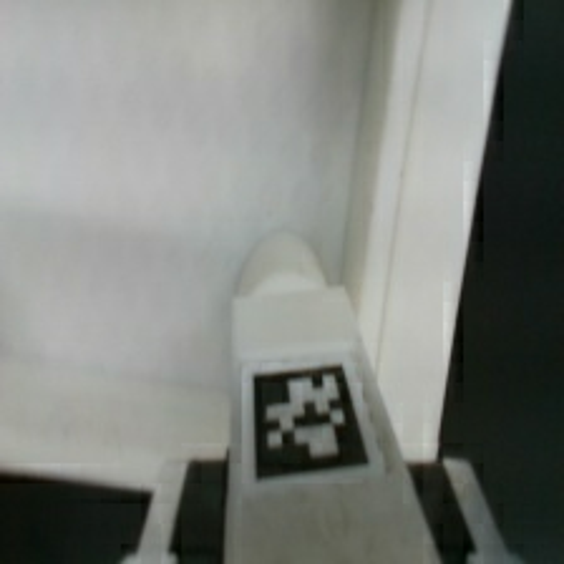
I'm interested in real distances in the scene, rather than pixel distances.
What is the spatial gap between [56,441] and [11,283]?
0.039m

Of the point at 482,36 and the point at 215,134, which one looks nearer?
the point at 482,36

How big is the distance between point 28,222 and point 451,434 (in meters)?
0.155

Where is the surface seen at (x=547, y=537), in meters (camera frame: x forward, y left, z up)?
(0.162, -0.107, -0.060)

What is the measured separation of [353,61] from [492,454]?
0.101 m

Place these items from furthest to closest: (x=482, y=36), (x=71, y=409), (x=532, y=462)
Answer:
1. (x=532, y=462)
2. (x=71, y=409)
3. (x=482, y=36)

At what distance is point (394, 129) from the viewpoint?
4.16 inches

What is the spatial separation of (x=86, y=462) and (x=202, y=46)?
78 mm

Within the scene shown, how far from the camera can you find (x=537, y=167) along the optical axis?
0.137 meters

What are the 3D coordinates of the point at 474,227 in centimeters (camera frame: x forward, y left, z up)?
(13.9, -6.6, 1.0)

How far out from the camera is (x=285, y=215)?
0.134m

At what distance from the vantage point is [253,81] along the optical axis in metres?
0.127

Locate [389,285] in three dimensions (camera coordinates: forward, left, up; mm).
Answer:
(113, -29, -1)

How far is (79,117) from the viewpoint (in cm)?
12.5

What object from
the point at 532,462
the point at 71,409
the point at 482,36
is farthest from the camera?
the point at 532,462

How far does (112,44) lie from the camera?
0.401ft

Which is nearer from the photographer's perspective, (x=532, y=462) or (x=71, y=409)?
(x=71, y=409)

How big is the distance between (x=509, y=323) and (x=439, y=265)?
5.3cm

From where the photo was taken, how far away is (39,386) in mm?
132

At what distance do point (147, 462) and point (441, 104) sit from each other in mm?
101

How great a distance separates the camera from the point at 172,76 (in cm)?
12.5

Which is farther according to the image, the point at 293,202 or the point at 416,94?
the point at 293,202

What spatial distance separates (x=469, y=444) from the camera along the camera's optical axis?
15.3cm
